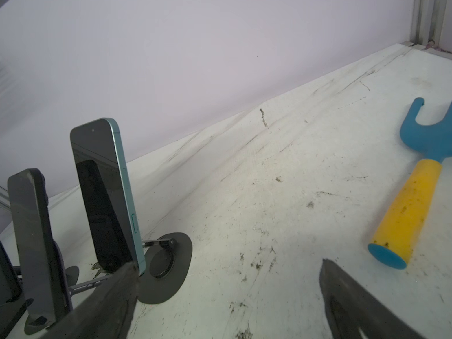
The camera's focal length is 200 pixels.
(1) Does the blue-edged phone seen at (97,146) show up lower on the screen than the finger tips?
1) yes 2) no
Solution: 2
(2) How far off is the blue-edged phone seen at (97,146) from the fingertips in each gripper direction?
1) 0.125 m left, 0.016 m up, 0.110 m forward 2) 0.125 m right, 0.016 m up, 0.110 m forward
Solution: 1
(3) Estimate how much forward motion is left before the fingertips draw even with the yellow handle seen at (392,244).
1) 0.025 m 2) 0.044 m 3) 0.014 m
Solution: 2
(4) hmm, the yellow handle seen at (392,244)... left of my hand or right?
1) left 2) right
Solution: 2
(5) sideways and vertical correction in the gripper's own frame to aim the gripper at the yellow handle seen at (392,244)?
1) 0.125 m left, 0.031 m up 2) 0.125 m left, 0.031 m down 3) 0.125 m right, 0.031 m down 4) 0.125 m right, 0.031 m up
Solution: 3
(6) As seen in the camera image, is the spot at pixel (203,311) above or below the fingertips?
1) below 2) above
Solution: 1
